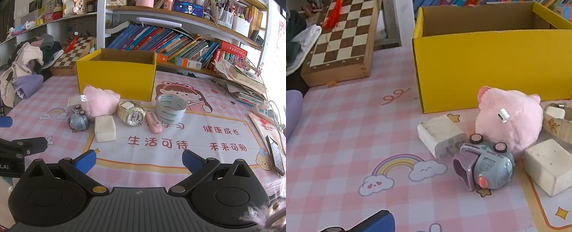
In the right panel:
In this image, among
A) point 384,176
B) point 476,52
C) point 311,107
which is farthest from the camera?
point 311,107

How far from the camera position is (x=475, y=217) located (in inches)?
10.06

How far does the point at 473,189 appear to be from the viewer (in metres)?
0.280

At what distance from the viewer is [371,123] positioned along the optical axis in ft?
1.363

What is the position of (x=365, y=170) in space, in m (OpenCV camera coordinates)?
(-0.079, 0.064, 0.335)

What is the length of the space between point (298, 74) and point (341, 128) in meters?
0.217

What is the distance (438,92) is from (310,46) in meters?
0.348

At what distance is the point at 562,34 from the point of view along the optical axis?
13.47 inches

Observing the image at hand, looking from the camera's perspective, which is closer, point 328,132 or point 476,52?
point 476,52

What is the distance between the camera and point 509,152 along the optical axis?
27.0 cm

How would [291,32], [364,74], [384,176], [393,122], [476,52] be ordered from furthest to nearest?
1. [291,32]
2. [364,74]
3. [393,122]
4. [476,52]
5. [384,176]

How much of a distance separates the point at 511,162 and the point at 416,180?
0.108 metres

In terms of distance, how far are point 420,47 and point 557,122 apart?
0.196 metres

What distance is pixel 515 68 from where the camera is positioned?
0.373 meters

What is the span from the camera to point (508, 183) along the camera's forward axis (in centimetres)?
28.4

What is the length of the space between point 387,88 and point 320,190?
0.237 metres

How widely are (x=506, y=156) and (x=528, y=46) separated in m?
0.170

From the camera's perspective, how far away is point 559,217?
235 mm

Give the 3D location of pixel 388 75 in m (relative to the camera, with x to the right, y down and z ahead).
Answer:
(-0.082, -0.079, 0.548)

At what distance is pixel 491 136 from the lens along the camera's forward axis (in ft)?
0.930

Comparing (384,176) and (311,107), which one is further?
(311,107)

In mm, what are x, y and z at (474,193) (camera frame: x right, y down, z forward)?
(46, 80, 279)

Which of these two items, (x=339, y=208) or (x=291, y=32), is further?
(x=291, y=32)
